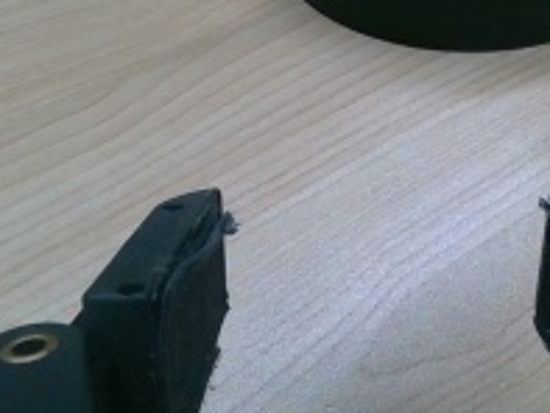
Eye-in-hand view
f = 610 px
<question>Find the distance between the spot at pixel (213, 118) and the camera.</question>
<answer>199 mm.</answer>
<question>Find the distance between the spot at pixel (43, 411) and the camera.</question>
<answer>60 mm.</answer>
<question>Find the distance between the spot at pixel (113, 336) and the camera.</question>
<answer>72 mm.</answer>
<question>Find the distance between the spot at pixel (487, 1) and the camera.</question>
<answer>189 mm.</answer>
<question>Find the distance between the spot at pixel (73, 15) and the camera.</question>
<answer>241 mm.</answer>
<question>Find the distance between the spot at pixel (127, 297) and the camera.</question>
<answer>72 mm.</answer>
